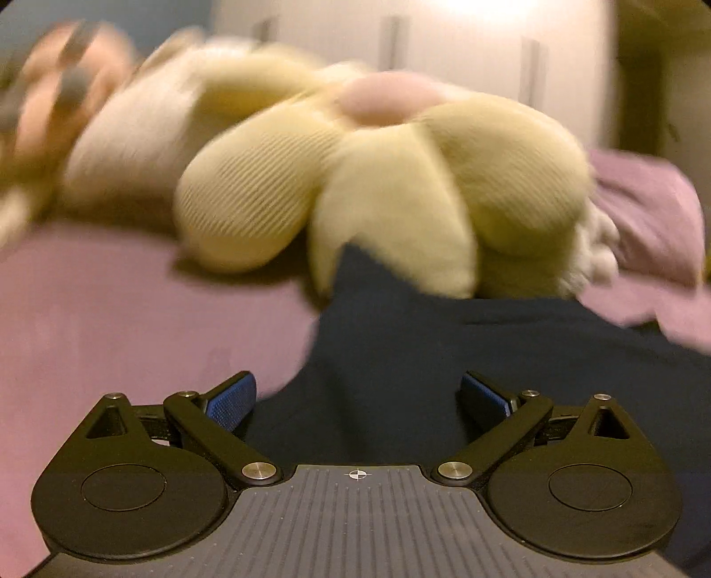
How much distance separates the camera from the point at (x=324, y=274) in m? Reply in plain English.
Somewhere near 0.308 meters.
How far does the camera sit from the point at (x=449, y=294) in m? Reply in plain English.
The depth is 0.274 meters.
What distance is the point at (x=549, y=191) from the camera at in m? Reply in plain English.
Maybe 0.245 meters.
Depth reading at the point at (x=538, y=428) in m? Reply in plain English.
0.079 meters from the camera.
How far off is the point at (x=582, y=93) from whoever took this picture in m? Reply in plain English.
Somewhere near 1.334 meters.
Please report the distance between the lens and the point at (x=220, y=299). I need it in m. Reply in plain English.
Somewhere near 0.308 meters.
